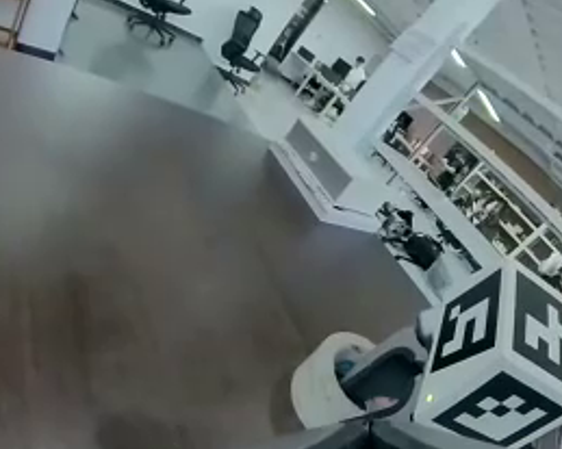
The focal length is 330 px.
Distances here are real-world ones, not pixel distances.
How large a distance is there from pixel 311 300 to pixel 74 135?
0.39 metres

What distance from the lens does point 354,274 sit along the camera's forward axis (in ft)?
1.83

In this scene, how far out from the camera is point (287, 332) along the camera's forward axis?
0.36m

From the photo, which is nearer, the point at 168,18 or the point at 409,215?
the point at 409,215

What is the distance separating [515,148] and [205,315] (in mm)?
5488

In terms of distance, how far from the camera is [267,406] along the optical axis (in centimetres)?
27.1

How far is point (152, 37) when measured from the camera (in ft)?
13.86

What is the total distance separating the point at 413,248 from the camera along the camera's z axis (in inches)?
82.40

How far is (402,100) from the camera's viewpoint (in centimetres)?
223.1

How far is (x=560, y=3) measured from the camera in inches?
78.03

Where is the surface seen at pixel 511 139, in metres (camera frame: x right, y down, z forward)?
(3.475, -1.435, 4.244)

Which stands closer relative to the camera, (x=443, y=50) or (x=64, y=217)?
(x=64, y=217)

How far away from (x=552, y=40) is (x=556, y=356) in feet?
13.59

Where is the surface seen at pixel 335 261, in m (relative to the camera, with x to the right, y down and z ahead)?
(0.092, 0.063, 0.554)

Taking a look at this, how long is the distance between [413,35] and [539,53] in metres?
2.38

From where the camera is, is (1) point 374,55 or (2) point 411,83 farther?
(1) point 374,55

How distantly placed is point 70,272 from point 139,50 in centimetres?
417.5

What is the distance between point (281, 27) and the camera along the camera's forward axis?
17.445 ft

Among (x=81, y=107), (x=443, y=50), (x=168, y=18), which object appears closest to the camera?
(x=81, y=107)

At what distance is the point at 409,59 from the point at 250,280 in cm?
227.4

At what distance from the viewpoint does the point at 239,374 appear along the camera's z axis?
28.6 centimetres

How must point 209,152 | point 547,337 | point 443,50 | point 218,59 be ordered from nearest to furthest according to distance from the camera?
point 547,337, point 209,152, point 443,50, point 218,59

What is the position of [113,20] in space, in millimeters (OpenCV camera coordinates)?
(-2208, -2589, 3872)
